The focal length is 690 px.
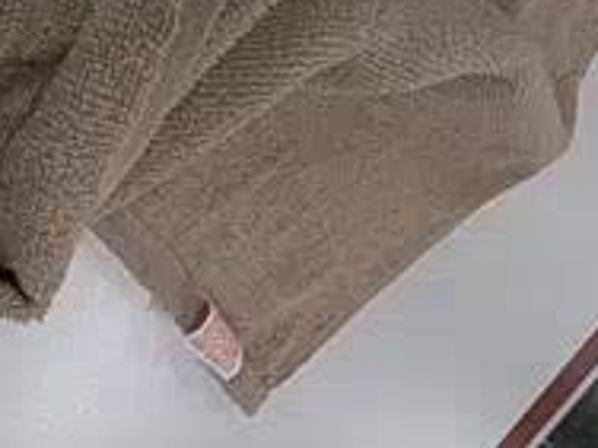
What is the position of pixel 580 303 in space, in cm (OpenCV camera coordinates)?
(17.8, 5.2, 46.0)

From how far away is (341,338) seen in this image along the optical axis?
13.26 inches

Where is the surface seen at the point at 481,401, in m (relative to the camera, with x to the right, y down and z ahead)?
(0.114, 0.113, 0.442)

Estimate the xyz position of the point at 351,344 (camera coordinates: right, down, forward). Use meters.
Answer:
(0.025, 0.060, 0.343)

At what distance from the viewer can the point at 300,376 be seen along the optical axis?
0.331 metres

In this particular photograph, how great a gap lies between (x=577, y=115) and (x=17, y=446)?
12.01 inches

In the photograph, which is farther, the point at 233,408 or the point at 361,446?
the point at 361,446

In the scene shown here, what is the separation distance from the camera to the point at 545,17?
326mm

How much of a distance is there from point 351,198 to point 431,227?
0.183ft

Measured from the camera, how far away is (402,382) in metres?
0.382

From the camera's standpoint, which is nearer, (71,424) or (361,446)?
(71,424)

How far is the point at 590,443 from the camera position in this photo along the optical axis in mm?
3302

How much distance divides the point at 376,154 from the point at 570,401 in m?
2.896

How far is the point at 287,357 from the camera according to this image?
0.322 meters

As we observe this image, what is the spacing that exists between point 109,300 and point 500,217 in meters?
0.210

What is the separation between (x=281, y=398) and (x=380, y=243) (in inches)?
3.46

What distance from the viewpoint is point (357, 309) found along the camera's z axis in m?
0.334

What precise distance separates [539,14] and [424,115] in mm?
70

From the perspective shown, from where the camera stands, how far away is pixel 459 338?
395mm

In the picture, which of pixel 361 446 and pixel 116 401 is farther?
pixel 361 446

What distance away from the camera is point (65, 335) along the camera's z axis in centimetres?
24.7
